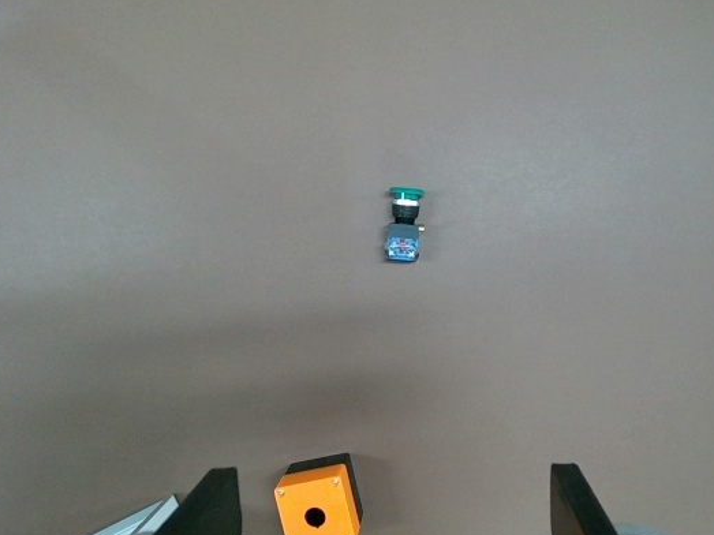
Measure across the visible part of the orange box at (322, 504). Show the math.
Physical span ≈ 8.3 cm
Endpoints: (279, 513), (358, 497)
Apparent span = sqrt((358 - 279)^2 + (513 - 497)^2) = 81 px
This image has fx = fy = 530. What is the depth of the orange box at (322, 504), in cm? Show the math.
Depth = focal length * physical span / apparent span = 530 * 8.3 / 81 = 54.3 cm
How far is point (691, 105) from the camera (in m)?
0.57
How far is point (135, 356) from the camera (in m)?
0.60
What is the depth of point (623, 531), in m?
0.62
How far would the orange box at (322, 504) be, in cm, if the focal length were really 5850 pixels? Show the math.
Depth = focal length * physical span / apparent span = 5850 * 8.3 / 81 = 599.4 cm
